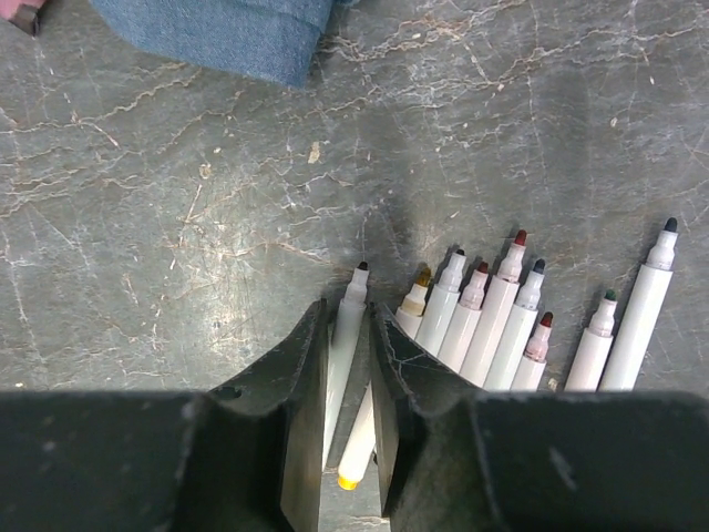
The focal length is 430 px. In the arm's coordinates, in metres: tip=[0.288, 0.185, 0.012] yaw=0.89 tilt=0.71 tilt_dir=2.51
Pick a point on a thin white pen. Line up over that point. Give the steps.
Thin white pen: pixel (596, 338)
Spot straight below the gripper: (348, 316)
Offset right in the picture ≈ 0.084 m
Offset up in the picture ≈ -0.005 m
Picture right, in the arm's axes = (cos(yaw), sin(yaw)) = (cos(0.89), sin(0.89)) = (0.629, 0.777)
Picture up, in the arm's axes = (-sin(yaw), cos(yaw)) = (-0.777, 0.629)
Move = offset right × picture right + offset up × picture up = 0.084 × (0.629, 0.777) + (-0.005) × (-0.777, 0.629) = (0.057, 0.062) m
Goal = tip + move = (0.288, 0.185) + (0.057, 0.062) = (0.345, 0.247) m
Length of the move = √(0.057² + 0.062²) = 0.084 m
Lined up before moving (within 0.02 m)? 0.084 ≥ 0.02, so no
